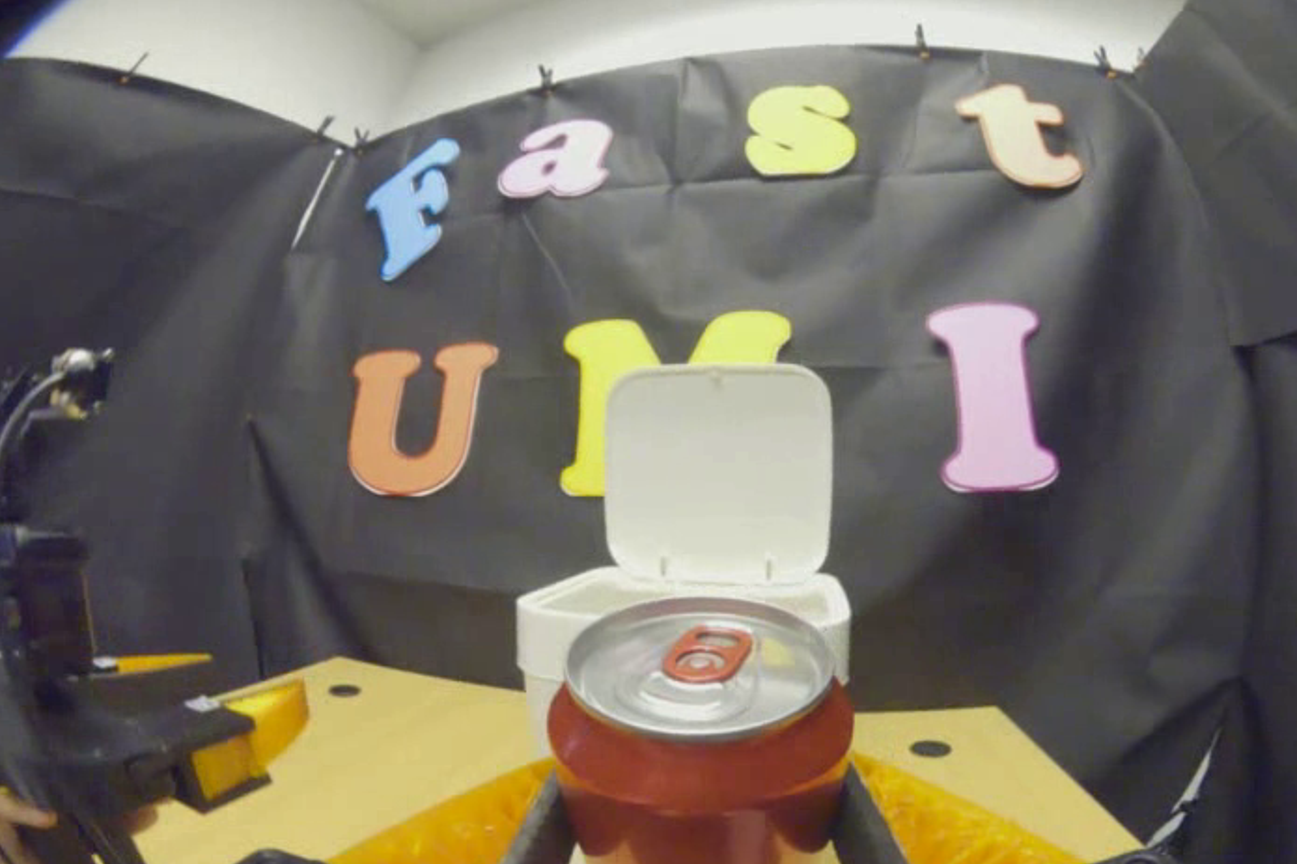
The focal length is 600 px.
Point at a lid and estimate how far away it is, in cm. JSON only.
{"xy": [717, 428], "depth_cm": 50.0}
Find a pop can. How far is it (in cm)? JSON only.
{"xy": [700, 711], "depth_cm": 10.8}
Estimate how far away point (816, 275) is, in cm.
83.7
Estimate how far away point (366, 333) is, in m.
0.974
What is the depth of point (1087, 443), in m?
0.723
